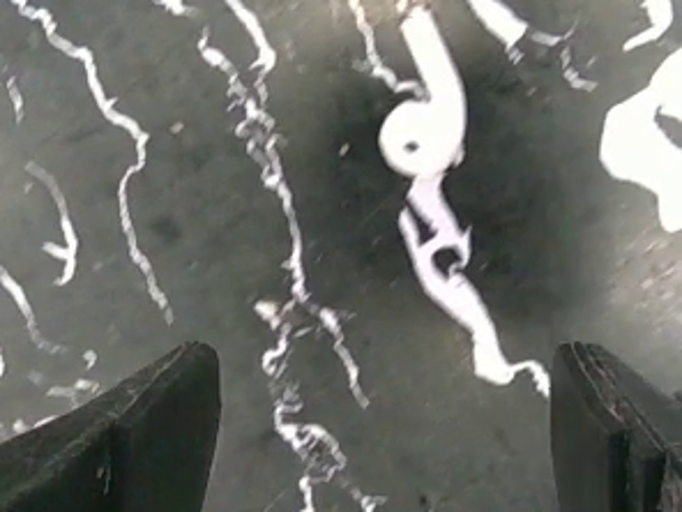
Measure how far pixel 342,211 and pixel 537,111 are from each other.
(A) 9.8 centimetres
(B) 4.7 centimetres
(B) 4.7 centimetres
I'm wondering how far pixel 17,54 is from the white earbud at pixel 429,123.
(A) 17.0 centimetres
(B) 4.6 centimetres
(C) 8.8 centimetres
(C) 8.8 centimetres
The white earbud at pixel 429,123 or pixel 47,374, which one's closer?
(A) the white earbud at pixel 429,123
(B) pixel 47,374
(A) the white earbud at pixel 429,123
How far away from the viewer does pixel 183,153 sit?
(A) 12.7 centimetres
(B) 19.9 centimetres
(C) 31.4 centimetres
(B) 19.9 centimetres
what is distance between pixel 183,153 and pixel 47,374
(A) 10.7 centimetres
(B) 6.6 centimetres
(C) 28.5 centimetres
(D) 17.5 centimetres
(B) 6.6 centimetres
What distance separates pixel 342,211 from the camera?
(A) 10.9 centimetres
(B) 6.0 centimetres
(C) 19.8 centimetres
(C) 19.8 centimetres
